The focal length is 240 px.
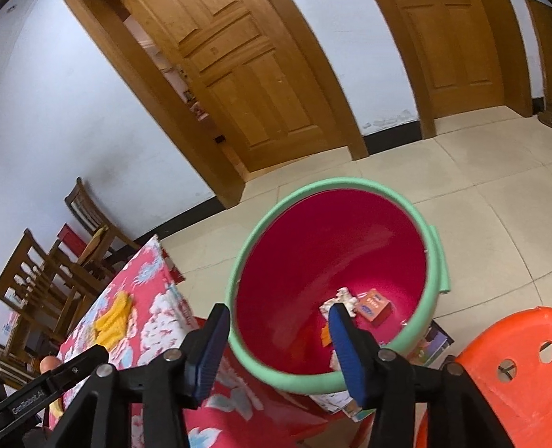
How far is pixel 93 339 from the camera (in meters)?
0.31

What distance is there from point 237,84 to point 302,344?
148.6cm

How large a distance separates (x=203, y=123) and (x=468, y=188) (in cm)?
168.8

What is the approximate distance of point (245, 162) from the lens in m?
1.78

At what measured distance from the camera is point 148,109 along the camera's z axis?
116.2 cm

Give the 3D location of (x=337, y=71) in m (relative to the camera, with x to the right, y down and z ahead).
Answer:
(0.291, -0.743, 0.986)

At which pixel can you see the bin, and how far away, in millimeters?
[297, 380], 163 millimeters

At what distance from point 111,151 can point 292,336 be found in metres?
1.68

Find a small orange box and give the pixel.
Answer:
(374, 307)

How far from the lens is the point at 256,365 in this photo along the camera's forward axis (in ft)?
0.63

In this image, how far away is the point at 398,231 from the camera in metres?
0.27

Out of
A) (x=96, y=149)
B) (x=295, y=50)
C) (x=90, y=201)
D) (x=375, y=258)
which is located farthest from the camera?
(x=90, y=201)

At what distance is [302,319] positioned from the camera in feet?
1.32

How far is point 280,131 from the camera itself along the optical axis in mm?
1531

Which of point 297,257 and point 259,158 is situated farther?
point 259,158

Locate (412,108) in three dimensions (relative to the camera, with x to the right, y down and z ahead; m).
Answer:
(0.713, -0.633, 1.046)

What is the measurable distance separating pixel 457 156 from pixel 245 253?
118.8cm

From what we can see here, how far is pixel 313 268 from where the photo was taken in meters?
0.39

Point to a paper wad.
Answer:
(343, 299)

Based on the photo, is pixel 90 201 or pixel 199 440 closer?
pixel 199 440
